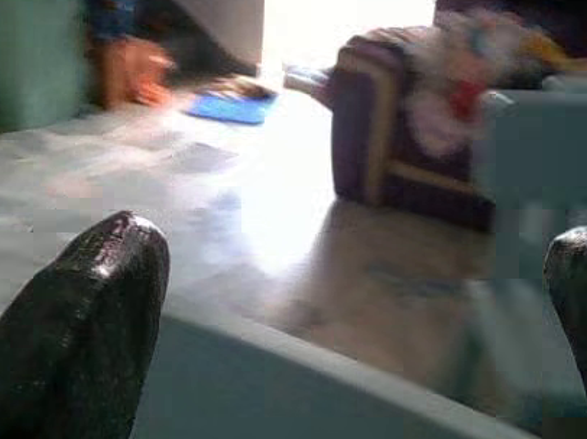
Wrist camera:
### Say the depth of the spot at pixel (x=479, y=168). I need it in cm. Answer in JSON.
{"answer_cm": 96.9}

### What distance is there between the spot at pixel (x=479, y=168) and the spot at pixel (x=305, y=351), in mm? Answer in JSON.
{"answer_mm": 696}

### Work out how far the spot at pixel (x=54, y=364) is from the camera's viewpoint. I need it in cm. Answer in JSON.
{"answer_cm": 6.4}

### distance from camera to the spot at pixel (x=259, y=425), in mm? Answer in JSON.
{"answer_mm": 368}

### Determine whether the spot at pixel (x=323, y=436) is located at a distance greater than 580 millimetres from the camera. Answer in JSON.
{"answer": false}

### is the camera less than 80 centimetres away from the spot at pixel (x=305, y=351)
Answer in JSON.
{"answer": true}

